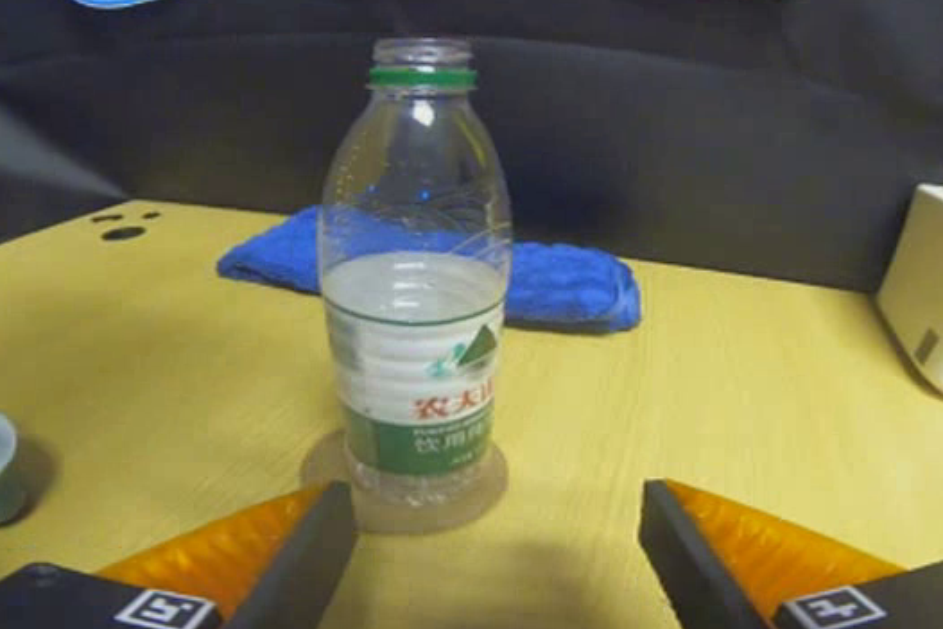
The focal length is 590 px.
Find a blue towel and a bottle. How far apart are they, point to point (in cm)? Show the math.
Blue towel: at (570, 282), depth ≈ 39.3 cm
Bottle: at (418, 198), depth ≈ 16.0 cm
Gap in the image plane ≈ 7.8 cm
Depth gap = 39.3 - 16.0 = 23.3 cm
Distance = √(gap in the image plane² + depth gap²) = √(7.8² + 23.3²) = 24.6 cm
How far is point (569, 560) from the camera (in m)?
0.21
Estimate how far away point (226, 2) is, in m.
0.45
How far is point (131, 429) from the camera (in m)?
0.27
